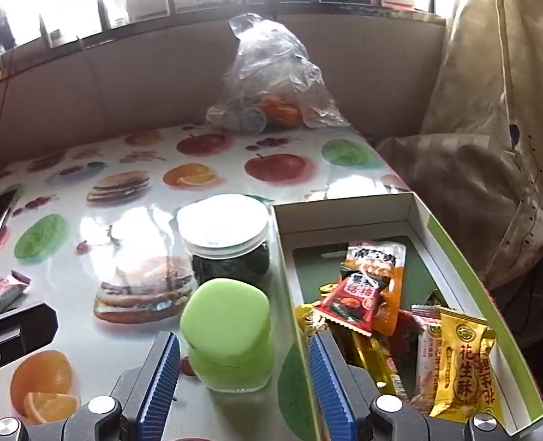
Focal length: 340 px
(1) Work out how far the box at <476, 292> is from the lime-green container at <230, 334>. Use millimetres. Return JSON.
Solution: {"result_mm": 189}
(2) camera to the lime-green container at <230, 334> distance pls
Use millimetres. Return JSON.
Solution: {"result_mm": 172}
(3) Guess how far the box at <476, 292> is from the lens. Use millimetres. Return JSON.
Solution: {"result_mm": 222}
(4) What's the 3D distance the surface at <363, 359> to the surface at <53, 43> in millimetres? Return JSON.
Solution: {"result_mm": 772}
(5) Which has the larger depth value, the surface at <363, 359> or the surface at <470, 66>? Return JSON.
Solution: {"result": "surface at <470, 66>"}
